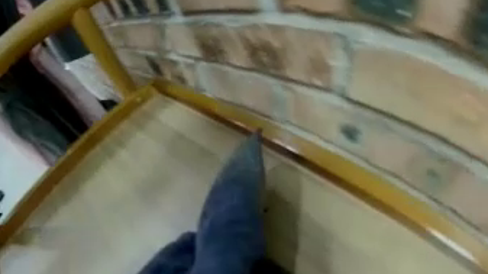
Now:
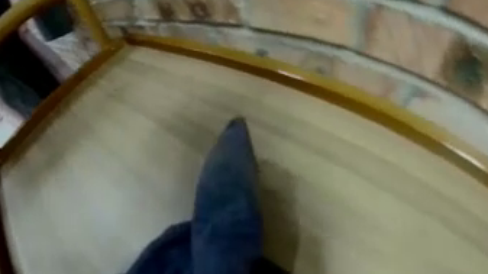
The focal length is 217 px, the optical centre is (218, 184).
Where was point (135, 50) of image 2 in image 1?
[167, 105]
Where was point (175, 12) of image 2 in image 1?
[225, 52]
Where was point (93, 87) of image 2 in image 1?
[111, 162]
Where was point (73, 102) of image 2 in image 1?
[84, 180]
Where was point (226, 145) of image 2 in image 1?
moved
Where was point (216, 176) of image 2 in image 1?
moved
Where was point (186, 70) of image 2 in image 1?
hidden
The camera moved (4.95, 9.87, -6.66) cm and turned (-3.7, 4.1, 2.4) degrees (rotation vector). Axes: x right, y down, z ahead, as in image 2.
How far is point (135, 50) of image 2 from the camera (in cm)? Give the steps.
Same point in image 1: (167, 105)
Lens distortion: too large to triangulate
Depth by eye ≈ 26.8 cm
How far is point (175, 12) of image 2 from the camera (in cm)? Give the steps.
Same point in image 1: (225, 52)
Lens distortion: too large to triangulate
Depth by eye ≈ 27.0 cm
